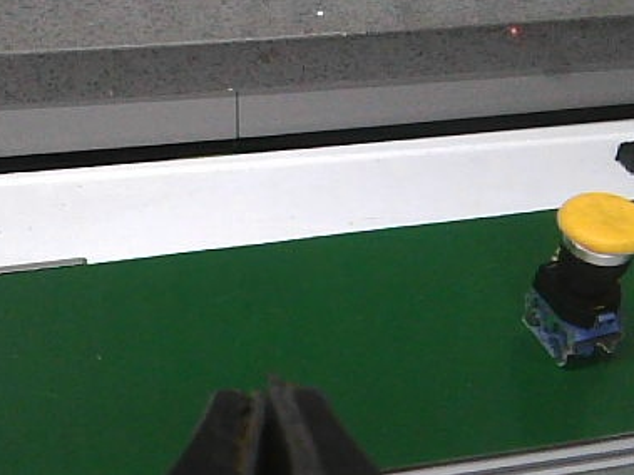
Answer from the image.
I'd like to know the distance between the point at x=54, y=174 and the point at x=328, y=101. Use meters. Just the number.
0.210
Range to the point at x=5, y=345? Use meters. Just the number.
0.378
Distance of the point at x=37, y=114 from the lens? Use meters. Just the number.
0.572
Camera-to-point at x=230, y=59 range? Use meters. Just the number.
0.568
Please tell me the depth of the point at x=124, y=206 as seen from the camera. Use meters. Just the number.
0.570
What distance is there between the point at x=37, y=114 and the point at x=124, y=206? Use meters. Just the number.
0.090
